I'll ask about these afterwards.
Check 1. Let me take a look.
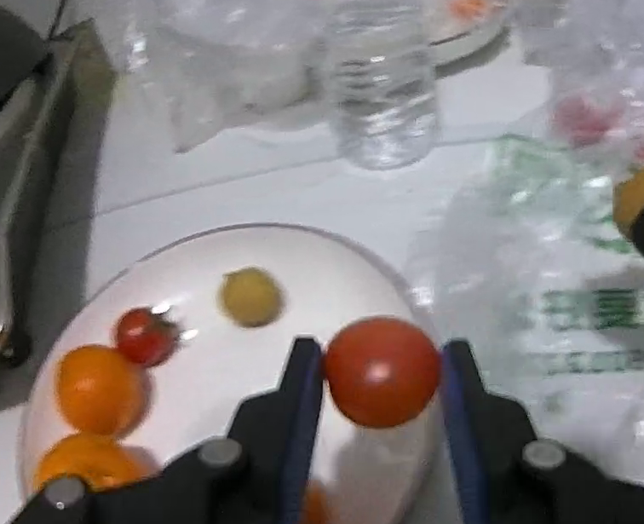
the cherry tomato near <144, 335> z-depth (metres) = 0.22
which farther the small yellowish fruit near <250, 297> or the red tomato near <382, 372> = small yellowish fruit
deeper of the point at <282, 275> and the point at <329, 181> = point at <329, 181>
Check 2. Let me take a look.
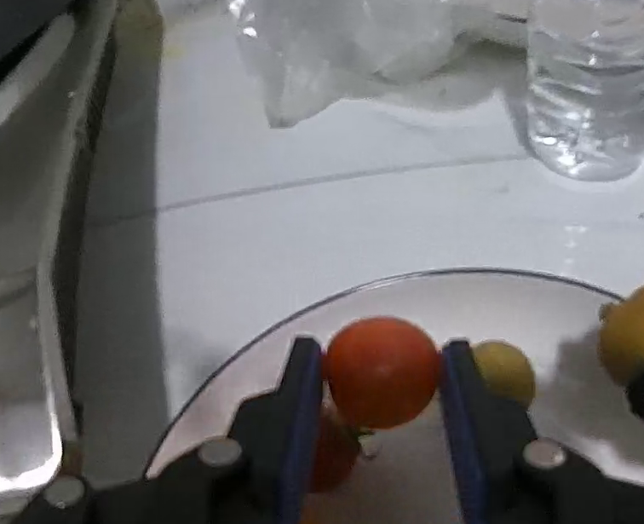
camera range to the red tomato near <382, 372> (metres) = 0.11
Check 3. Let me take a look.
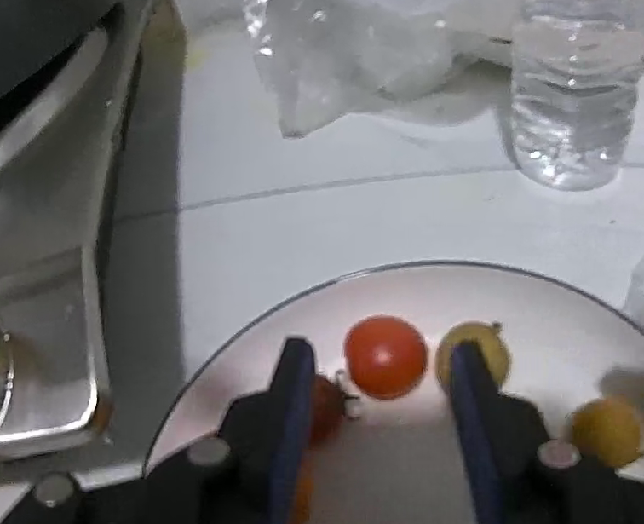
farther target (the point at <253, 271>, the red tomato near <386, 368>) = point at <253, 271>
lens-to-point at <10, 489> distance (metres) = 0.19
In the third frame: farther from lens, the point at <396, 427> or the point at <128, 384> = point at <128, 384>
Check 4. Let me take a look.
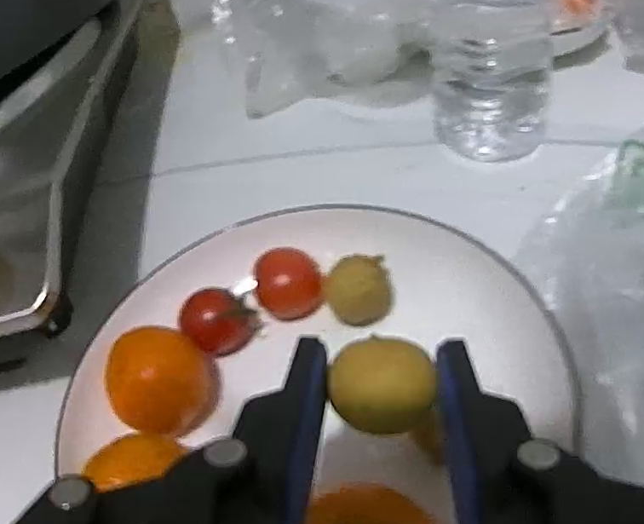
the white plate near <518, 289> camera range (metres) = 0.17
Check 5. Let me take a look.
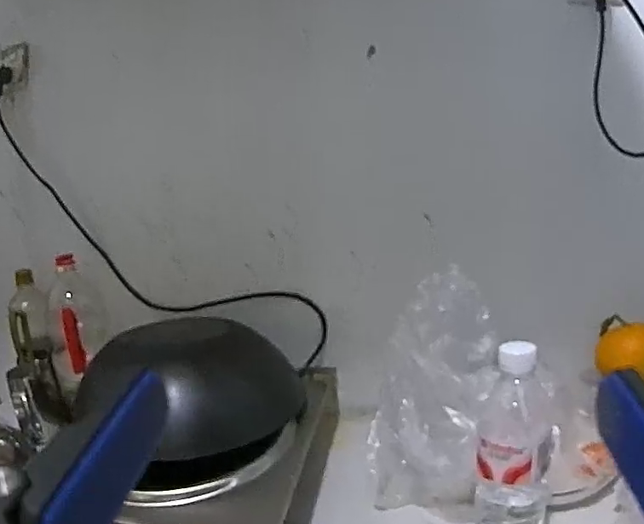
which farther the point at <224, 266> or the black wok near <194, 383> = point at <224, 266>
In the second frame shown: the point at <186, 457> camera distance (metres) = 0.08
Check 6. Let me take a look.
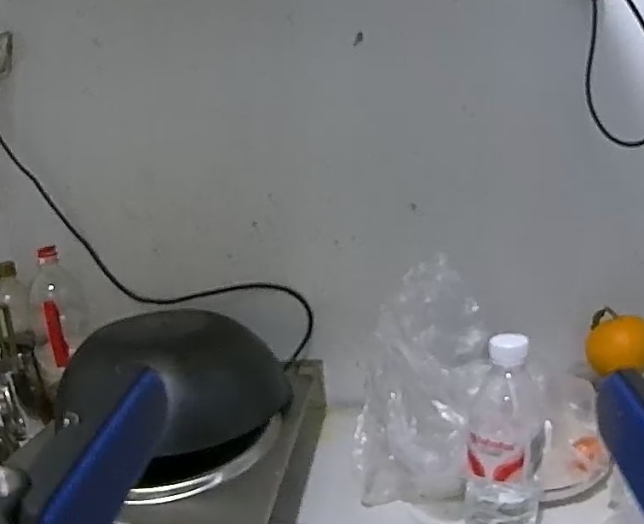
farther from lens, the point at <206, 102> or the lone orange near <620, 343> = point at <206, 102>
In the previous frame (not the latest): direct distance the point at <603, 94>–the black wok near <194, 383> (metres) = 0.65
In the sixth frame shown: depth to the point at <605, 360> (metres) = 0.59
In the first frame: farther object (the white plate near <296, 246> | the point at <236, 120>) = point at <236, 120>
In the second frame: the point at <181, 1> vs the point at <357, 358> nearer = point at <357, 358>
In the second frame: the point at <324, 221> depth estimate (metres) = 0.22
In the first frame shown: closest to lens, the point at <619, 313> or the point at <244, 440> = point at <244, 440>
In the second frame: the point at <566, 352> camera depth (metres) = 0.14
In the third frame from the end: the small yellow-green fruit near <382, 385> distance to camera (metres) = 0.11
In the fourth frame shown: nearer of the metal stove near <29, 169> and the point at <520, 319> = point at <520, 319>
